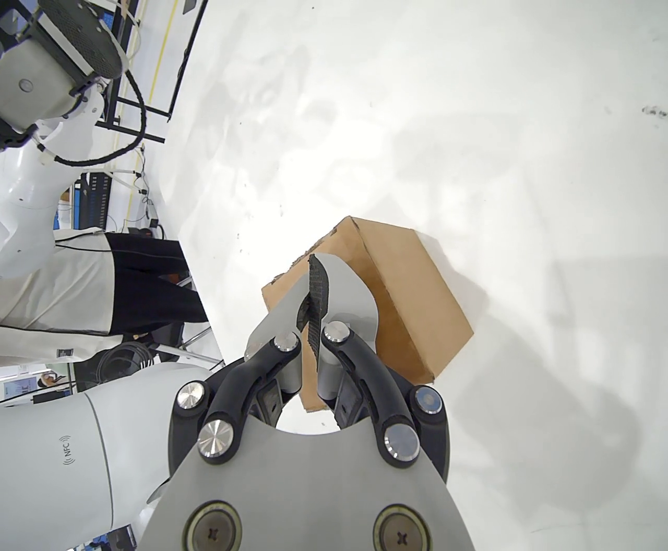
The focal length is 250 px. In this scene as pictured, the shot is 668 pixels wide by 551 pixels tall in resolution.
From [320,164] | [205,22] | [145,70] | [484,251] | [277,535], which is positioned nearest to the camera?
[277,535]

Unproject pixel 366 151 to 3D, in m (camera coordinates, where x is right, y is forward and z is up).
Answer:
(0.036, 0.197, 0.092)

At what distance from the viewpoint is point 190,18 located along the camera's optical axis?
174.2 centimetres

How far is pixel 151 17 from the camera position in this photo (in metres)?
2.306

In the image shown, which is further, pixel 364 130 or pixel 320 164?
pixel 320 164

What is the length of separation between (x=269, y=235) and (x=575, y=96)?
10.48 inches

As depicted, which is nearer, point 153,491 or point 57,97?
point 57,97

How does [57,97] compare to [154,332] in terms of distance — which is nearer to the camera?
[57,97]

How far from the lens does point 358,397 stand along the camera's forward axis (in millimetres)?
73

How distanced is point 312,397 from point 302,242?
15.5cm

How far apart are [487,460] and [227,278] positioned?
340 millimetres

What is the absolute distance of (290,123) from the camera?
0.840 ft

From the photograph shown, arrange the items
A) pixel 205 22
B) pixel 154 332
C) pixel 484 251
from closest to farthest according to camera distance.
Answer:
pixel 484 251, pixel 205 22, pixel 154 332

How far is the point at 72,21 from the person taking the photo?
11.6 centimetres

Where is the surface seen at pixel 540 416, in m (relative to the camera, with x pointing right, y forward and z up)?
(0.123, 0.127, -0.082)

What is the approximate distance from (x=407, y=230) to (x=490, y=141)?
70 mm

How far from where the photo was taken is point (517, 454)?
13.5cm

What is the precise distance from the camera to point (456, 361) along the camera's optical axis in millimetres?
158

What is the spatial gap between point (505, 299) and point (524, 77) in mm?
124

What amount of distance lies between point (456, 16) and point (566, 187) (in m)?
0.128

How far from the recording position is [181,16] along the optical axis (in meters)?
1.861

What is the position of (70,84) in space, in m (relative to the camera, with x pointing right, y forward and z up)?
(-0.174, 0.161, 0.129)

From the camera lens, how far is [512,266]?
135 mm
